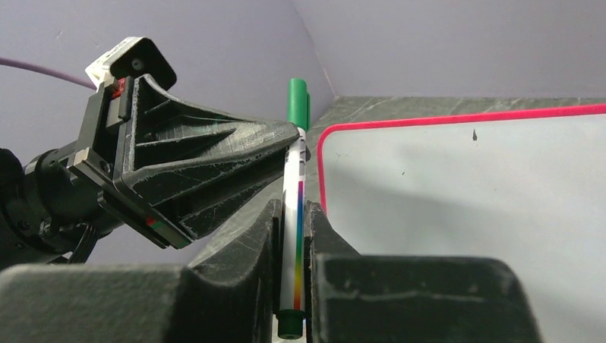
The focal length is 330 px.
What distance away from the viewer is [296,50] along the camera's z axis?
0.833 m

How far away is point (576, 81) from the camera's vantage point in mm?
515

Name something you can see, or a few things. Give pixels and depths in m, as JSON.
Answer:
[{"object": "board", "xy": [477, 218], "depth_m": 0.235}, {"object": "cap", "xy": [298, 103], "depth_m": 0.183}]

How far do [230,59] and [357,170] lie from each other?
0.528m

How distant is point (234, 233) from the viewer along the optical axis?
70.5 cm

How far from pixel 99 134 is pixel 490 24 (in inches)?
23.71

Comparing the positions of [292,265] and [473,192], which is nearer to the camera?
[292,265]

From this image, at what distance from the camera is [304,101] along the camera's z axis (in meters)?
0.186

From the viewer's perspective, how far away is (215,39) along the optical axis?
688mm

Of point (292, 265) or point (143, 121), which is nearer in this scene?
point (292, 265)

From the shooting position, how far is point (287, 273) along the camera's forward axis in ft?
0.394

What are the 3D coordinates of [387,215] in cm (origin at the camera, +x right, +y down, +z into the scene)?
(7.3, 3.8, 28.3)

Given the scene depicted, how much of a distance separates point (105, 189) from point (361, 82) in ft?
2.511

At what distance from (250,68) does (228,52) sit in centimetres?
6.2

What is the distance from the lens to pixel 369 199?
29.3 centimetres

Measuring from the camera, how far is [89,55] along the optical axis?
21.56 inches

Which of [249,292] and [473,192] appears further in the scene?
[473,192]

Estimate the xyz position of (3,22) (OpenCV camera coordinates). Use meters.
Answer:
(-0.428, -0.213, 0.476)
